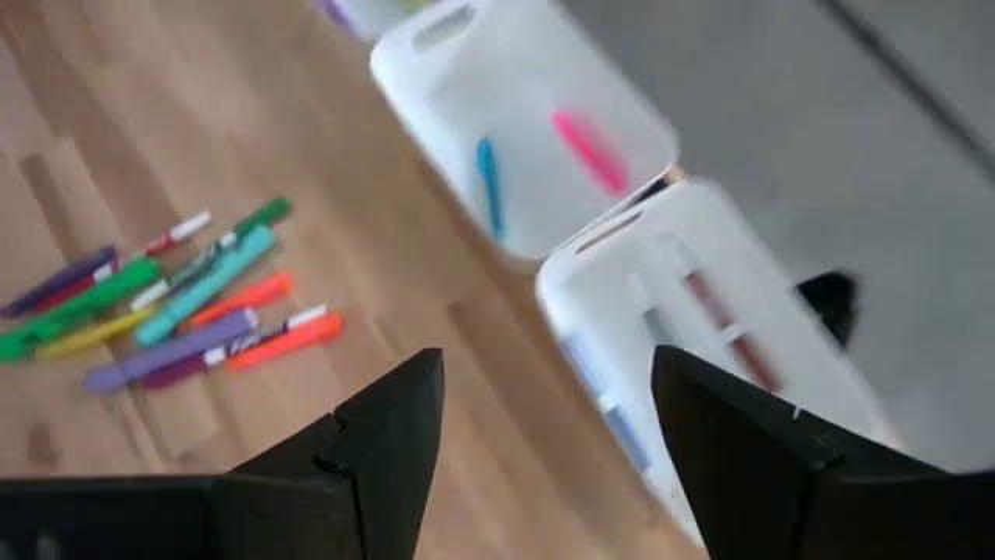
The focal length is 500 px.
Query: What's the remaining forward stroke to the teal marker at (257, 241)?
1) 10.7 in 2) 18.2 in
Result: 1
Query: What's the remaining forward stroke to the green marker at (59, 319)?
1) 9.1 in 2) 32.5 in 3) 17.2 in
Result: 1
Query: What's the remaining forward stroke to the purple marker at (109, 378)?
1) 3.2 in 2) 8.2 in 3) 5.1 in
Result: 2
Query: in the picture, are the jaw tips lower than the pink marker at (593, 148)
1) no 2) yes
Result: 2
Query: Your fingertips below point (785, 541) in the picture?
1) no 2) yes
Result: 1
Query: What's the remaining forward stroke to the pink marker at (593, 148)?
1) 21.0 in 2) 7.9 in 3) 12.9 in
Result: 3
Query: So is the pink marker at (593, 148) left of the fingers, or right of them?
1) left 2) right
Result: 2
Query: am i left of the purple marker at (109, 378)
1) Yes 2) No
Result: 2
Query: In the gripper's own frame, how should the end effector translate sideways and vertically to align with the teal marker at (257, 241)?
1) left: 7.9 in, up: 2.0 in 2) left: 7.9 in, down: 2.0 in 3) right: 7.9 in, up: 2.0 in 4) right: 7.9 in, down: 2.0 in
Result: 2
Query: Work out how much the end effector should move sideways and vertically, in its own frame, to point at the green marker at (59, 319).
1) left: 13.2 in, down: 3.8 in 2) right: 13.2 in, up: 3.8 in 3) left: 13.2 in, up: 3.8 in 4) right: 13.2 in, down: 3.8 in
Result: 1
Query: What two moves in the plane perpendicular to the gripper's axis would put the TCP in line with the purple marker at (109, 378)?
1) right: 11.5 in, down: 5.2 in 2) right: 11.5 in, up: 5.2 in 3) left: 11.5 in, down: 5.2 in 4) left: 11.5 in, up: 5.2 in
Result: 3
